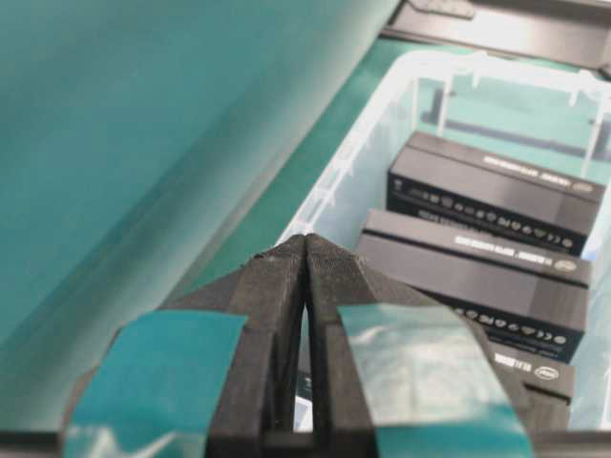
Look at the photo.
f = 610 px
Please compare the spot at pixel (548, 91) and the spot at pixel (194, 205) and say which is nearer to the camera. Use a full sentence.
Looking at the spot at pixel (548, 91) and the spot at pixel (194, 205), the camera sits closer to the spot at pixel (548, 91).

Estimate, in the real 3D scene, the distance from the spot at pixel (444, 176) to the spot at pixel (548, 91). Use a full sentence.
A straight line from the spot at pixel (444, 176) to the spot at pixel (548, 91) would be 9.7cm long.

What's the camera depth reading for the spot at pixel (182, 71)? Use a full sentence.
The spot at pixel (182, 71) has a depth from the camera of 47.2cm.

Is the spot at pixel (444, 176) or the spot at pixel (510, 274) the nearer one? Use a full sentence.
Looking at the spot at pixel (444, 176) and the spot at pixel (510, 274), the camera sits closer to the spot at pixel (510, 274).

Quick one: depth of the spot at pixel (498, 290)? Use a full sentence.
From where the picture was taken, the spot at pixel (498, 290) is about 36.8cm away.

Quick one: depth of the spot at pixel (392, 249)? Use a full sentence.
Relative to the camera, the spot at pixel (392, 249) sits at a depth of 39.3cm.

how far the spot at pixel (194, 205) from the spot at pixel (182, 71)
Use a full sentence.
The estimated distance from the spot at pixel (182, 71) to the spot at pixel (194, 205) is 11.8cm.

